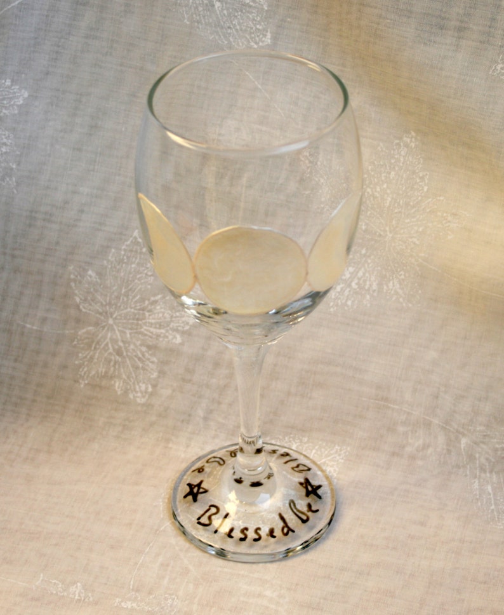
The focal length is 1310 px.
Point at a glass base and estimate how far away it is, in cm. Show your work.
Position in the image: (254, 505)
Edge pixels: (171, 506), (335, 504)
Apparent span = √((335 - 171)² + (506 - 504)²) = 164 px
True span ≈ 6.6 cm
Depth = focal length × true span / apparent span = 1310 × 6.6 / 164 = 52.7 cm
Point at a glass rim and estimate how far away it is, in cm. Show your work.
Position in the image: (250, 150)
Edge pixels: (147, 108), (349, 104)
Apparent span = √((349 - 147)² + (108 - 104)²) = 202 px
True span ≈ 6.7 cm
Depth = focal length × true span / apparent span = 1310 × 6.7 / 202 = 43.5 cm
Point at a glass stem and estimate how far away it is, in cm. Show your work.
Position in the image: (250, 410)
Edge pixels: (249, 345), (251, 478)
Apparent span = √((251 - 249)² + (478 - 345)²) = 133 px
True span ≈ 5.3 cm
Depth = focal length × true span / apparent span = 1310 × 5.3 / 133 = 52.2 cm
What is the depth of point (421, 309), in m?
0.603
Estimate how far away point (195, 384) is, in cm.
59.9
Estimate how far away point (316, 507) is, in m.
0.530
